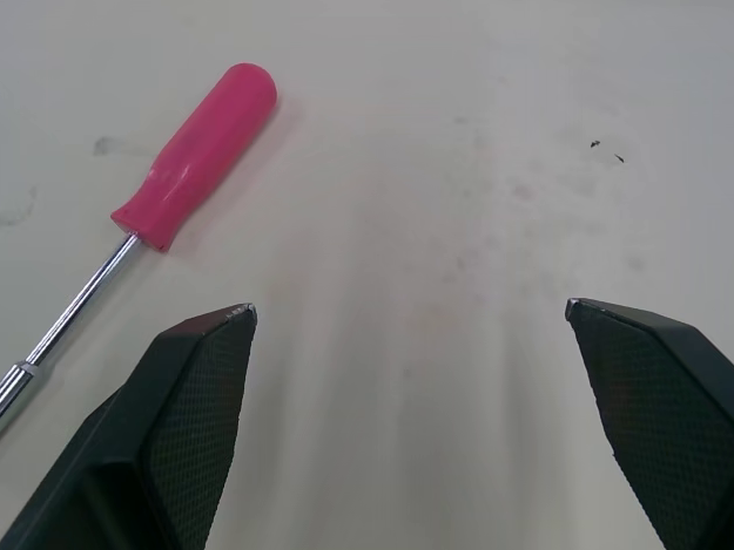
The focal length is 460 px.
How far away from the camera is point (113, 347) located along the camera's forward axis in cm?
15.4

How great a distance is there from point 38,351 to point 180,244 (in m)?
0.057

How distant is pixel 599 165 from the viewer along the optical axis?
0.192 meters

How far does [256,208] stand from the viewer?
0.594 ft

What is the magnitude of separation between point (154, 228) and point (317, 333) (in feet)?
0.228

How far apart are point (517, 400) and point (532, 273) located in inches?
1.88

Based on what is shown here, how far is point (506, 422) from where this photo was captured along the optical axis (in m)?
0.144

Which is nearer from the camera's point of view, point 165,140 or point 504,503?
point 504,503

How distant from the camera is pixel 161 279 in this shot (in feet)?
0.546

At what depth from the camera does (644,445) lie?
7.4 centimetres

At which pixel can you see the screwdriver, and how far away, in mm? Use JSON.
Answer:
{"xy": [195, 140], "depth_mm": 174}

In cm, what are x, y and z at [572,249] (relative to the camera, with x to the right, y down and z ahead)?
(7.8, -1.0, 17.4)

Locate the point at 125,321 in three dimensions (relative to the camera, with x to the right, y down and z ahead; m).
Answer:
(-0.082, 0.016, 0.158)

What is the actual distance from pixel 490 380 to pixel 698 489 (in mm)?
89

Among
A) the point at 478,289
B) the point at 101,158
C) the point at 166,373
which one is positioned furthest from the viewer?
the point at 101,158

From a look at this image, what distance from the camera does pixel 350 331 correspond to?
0.159 metres

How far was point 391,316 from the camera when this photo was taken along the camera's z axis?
0.530ft

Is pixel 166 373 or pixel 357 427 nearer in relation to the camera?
pixel 166 373
